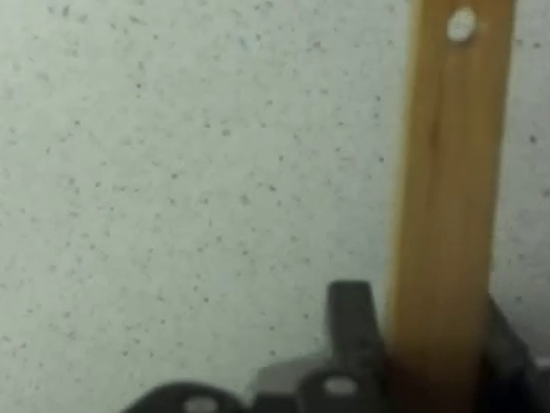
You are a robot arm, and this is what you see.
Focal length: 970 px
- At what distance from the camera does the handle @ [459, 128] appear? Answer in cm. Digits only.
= 13.4
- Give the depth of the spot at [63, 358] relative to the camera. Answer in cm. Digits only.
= 34.0
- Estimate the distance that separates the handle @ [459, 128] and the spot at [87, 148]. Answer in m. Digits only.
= 0.199
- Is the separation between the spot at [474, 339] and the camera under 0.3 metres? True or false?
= True.
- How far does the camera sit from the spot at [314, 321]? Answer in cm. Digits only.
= 32.6
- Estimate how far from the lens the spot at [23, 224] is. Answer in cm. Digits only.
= 32.5
